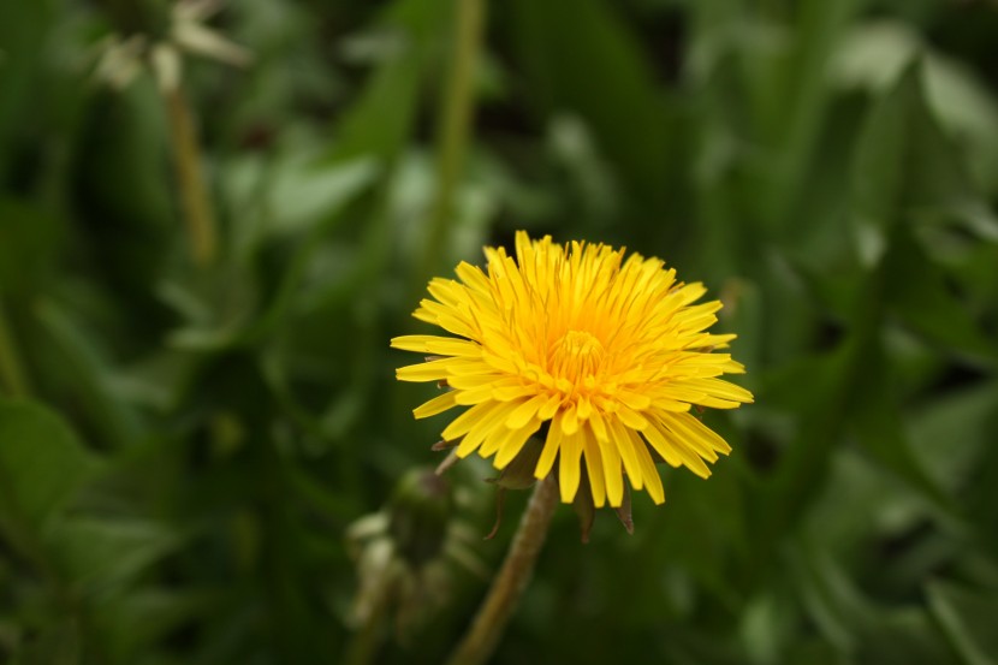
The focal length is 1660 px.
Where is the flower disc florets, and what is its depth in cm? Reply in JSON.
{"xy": [576, 366], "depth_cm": 17.8}
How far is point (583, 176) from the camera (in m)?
0.36
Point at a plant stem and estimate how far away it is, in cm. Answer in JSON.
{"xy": [191, 178], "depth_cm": 26.4}
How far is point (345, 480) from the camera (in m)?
0.28
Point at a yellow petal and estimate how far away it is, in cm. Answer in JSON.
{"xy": [437, 345], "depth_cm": 17.8}
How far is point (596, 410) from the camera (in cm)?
17.6
